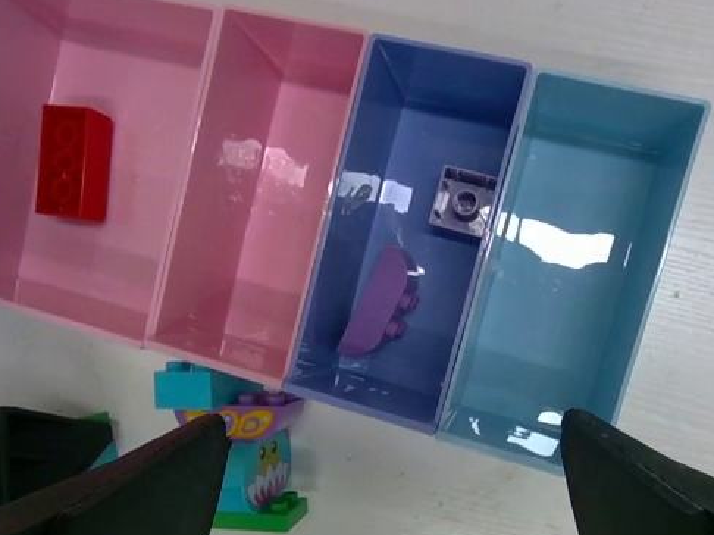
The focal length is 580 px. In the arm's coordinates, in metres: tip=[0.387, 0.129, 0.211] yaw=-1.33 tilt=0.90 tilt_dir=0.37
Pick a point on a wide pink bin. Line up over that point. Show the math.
Wide pink bin: pixel (121, 55)
Spot straight below the gripper: (444, 395)
Offset right in the picture: about -0.202 m
Offset up in the picture: about 0.205 m
Picture right, in the arm's axes = (cos(yaw), sin(yaw)) = (cos(-1.33), sin(-1.33)) = (0.238, -0.971)
Picture up, in the arm's axes = (-sin(yaw), cos(yaw)) = (0.971, 0.238)
Move = offset right * picture right + offset up * picture up = -0.202 * (0.238, -0.971) + 0.205 * (0.971, 0.238) = (0.151, 0.245) m
Goal = tip + move = (0.387, 0.129) + (0.151, 0.245) = (0.538, 0.374) m
Length of the move = sqrt(0.151^2 + 0.245^2) = 0.288 m
Lined up before the move (within 0.02 m)? 0.288 >= 0.02, so no
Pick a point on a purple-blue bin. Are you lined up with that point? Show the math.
Purple-blue bin: pixel (434, 121)
Spot straight below the gripper: (444, 395)
Offset right in the picture: about -0.011 m
Offset up in the picture: about 0.149 m
Picture right, in the arm's axes = (cos(yaw), sin(yaw)) = (cos(-1.33), sin(-1.33)) = (0.238, -0.971)
Picture up, in the arm's axes = (-sin(yaw), cos(yaw)) = (0.971, 0.238)
Move = offset right * picture right + offset up * picture up = -0.011 * (0.238, -0.971) + 0.149 * (0.971, 0.238) = (0.142, 0.046) m
Goal = tip + move = (0.387, 0.129) + (0.142, 0.046) = (0.529, 0.175) m
Length of the move = sqrt(0.142^2 + 0.046^2) = 0.149 m
Lined up (within 0.02 m)? 0.149 >= 0.02, so no
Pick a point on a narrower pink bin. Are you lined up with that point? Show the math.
Narrower pink bin: pixel (284, 74)
Spot straight below the gripper: (444, 395)
Offset right in the picture: about -0.096 m
Offset up in the picture: about 0.181 m
Picture right, in the arm's axes = (cos(yaw), sin(yaw)) = (cos(-1.33), sin(-1.33)) = (0.238, -0.971)
Picture up, in the arm's axes = (-sin(yaw), cos(yaw)) = (0.971, 0.238)
Move = offset right * picture right + offset up * picture up = -0.096 * (0.238, -0.971) + 0.181 * (0.971, 0.238) = (0.153, 0.136) m
Goal = tip + move = (0.387, 0.129) + (0.153, 0.136) = (0.540, 0.265) m
Length of the move = sqrt(0.153^2 + 0.136^2) = 0.205 m
Lined up (within 0.02 m)? 0.205 >= 0.02, so no
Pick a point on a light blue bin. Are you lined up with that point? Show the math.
Light blue bin: pixel (604, 153)
Spot straight below the gripper: (444, 395)
Offset right in the picture: about 0.081 m
Offset up in the picture: about 0.124 m
Picture right, in the arm's axes = (cos(yaw), sin(yaw)) = (cos(-1.33), sin(-1.33)) = (0.238, -0.971)
Picture up, in the arm's axes = (-sin(yaw), cos(yaw)) = (0.971, 0.238)
Move = offset right * picture right + offset up * picture up = 0.081 * (0.238, -0.971) + 0.124 * (0.971, 0.238) = (0.140, -0.049) m
Goal = tip + move = (0.387, 0.129) + (0.140, -0.049) = (0.527, 0.080) m
Length of the move = sqrt(0.140^2 + (-0.049)^2) = 0.148 m
Lined up (within 0.02 m)? 0.148 >= 0.02, so no
